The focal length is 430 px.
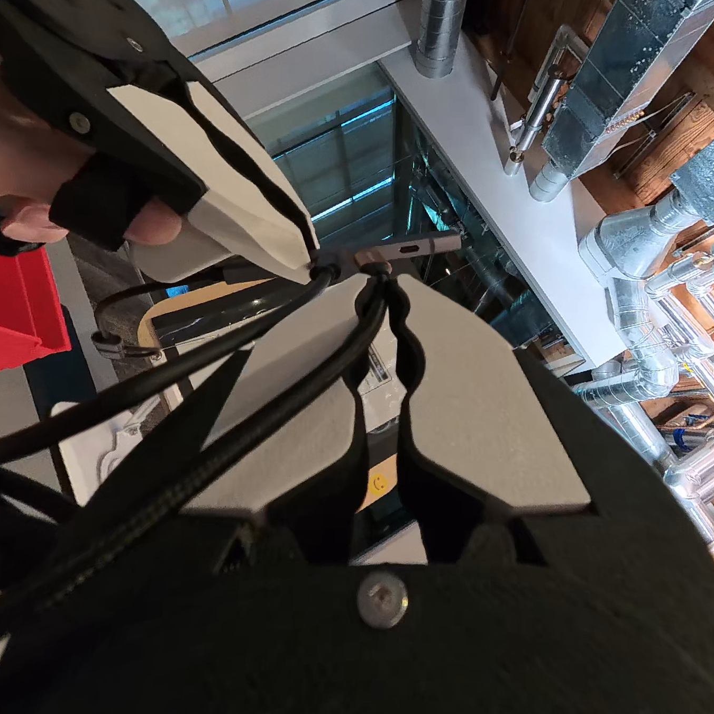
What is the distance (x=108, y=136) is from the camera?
0.407ft

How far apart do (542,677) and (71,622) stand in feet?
0.180

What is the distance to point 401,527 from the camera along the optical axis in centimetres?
407.2

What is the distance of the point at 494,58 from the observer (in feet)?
10.254

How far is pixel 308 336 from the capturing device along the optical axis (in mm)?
101

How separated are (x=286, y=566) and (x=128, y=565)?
0.022m

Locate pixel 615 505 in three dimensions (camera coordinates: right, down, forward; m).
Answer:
(0.039, 0.022, 0.065)

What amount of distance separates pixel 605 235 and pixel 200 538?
9.947 feet

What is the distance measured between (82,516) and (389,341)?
542 mm

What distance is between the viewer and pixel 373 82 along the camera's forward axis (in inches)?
133.51

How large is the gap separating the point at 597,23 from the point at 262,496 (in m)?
3.548

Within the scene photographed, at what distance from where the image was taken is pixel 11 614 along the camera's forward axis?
0.076 m

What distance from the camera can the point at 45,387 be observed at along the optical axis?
1.801 ft

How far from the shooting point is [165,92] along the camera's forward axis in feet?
0.567

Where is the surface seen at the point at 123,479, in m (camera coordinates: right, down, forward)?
(-0.037, 0.018, 0.074)

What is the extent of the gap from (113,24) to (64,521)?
6.33 inches

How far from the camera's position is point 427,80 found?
3.143 m

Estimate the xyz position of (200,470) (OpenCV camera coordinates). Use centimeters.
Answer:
(-2.4, 1.7, 7.4)
